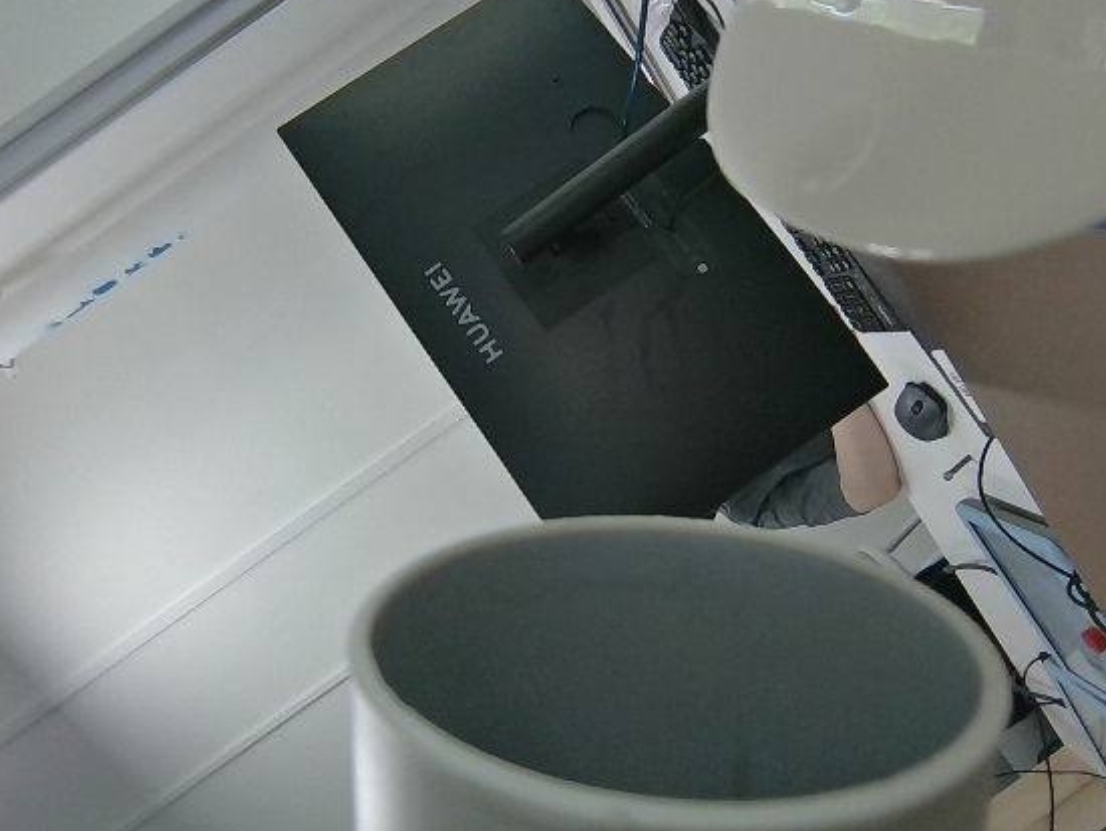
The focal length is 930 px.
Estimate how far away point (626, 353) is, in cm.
81.0
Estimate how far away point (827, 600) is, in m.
0.15
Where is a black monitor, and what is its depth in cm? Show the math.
Position in the image: (584, 288)
Edges: (427, 35), (738, 487)
Apparent size = √((738 − 427)² + (487 − 35)²) = 549 px
Physical size ≈ 52.2 cm
Depth = focal length × physical size ÷ apparent size = 930 × 52.2 ÷ 549 = 88.4 cm
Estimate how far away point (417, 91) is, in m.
0.89
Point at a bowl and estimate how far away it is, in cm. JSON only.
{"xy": [924, 105], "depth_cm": 11.9}
